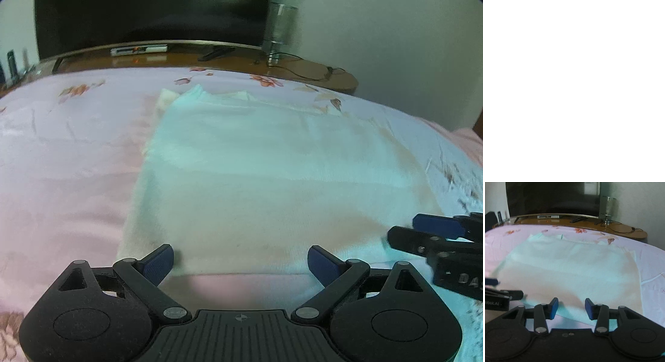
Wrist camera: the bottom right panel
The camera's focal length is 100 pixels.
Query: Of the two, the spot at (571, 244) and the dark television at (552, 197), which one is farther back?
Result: the dark television at (552, 197)
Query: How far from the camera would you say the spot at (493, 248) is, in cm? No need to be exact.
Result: about 35 cm
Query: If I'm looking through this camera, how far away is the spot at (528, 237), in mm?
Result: about 383 mm
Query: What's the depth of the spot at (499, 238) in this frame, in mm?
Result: about 419 mm
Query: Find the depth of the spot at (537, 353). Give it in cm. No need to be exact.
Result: about 4 cm
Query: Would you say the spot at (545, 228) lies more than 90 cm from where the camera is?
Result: no
